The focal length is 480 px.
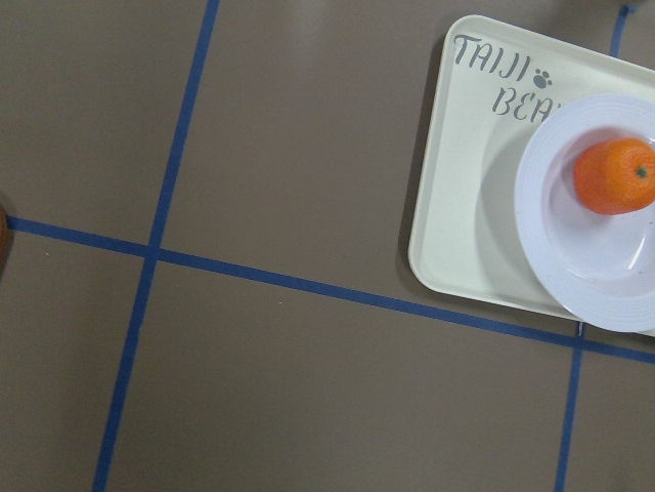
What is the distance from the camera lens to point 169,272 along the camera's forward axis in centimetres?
40.1

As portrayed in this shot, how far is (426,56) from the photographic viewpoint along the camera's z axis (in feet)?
1.50

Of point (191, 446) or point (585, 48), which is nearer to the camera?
point (191, 446)

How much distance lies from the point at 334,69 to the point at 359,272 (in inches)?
7.43

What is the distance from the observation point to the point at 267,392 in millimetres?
405

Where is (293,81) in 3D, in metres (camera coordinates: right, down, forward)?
(-0.032, -0.152, 0.433)

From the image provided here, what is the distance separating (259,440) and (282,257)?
0.15 meters

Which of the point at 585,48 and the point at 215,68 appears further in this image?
the point at 585,48

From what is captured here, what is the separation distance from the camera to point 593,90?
0.48 metres

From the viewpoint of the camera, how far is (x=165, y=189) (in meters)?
0.41

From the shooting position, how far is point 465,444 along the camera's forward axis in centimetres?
42.9

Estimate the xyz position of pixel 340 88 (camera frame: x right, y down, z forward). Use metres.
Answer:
(0.011, -0.148, 0.440)

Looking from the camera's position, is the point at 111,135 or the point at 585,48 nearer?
the point at 111,135

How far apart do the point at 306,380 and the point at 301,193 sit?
164mm

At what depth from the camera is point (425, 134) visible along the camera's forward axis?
0.45 meters

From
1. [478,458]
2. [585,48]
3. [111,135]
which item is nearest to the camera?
[111,135]

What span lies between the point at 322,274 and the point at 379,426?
0.14 meters

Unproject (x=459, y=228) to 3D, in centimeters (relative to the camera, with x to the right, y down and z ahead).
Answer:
(12.2, -1.9, 44.5)

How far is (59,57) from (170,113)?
0.10 metres

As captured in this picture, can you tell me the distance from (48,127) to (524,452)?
50.5cm

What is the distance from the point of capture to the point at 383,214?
1.430 feet

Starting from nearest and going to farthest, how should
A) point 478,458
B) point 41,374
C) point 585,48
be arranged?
point 41,374 < point 478,458 < point 585,48

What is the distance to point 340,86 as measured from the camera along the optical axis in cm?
44.0
